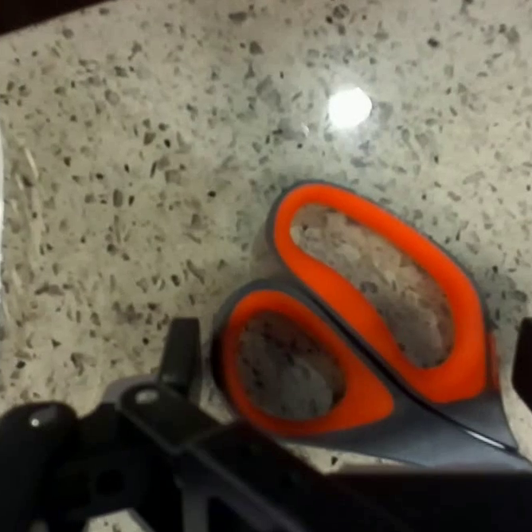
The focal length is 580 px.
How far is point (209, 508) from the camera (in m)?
0.095
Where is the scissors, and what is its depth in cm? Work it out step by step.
Position in the image: (417, 414)
Opposite edges: (228, 297), (495, 346)
Apparent size = sqrt((495 - 228)^2 + (346 - 297)^2) = 271 px
True size ≈ 7.9 cm
Depth = focal length * true size / apparent size = 580 * 7.9 / 271 = 16.9 cm
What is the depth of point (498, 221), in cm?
17.9
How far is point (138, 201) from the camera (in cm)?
17.1
